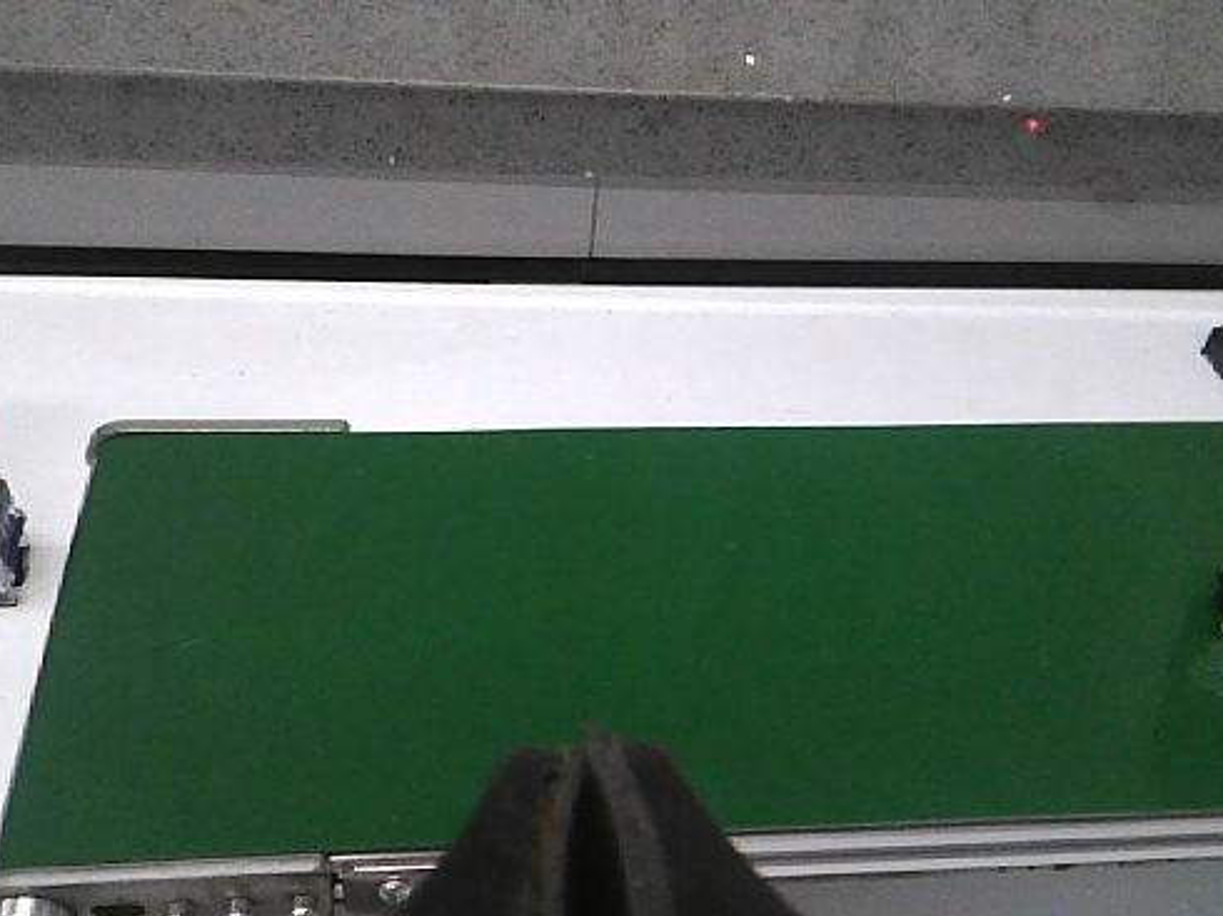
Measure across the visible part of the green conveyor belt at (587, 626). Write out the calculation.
Actual span ≈ 33.1 cm
Endpoints: (48, 652), (1213, 598)
Span in the image = sqrt((1213 - 48)^2 + (652 - 598)^2) = 1166 px
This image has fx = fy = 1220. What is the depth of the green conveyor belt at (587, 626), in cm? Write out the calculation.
Depth = focal length * actual span / span in the image = 1220 * 33.1 / 1166 = 34.6 cm
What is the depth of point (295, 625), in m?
0.34
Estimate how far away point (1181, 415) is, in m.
0.53
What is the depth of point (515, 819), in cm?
9.7
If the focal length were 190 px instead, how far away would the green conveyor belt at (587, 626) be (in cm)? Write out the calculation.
Depth = focal length * actual span / span in the image = 190 * 33.1 / 1166 = 5.4 cm
